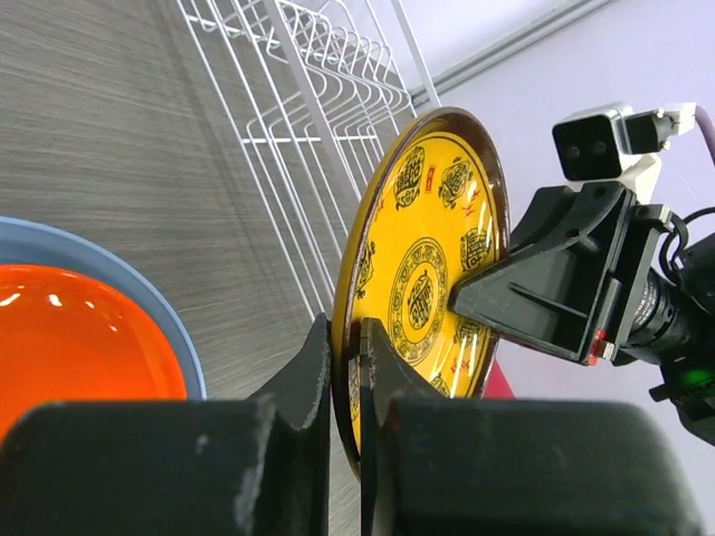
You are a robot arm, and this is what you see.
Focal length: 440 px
Of the pair point (419, 237) and point (35, 108), the one farther out is point (35, 108).
When point (506, 55) and point (651, 22) are compared by distance to the camera, the closer is point (651, 22).
From where the picture was taken, point (140, 485) is about 1.2 in away.
A straight line from point (35, 108) to point (140, 485) would be 12.4 in long.
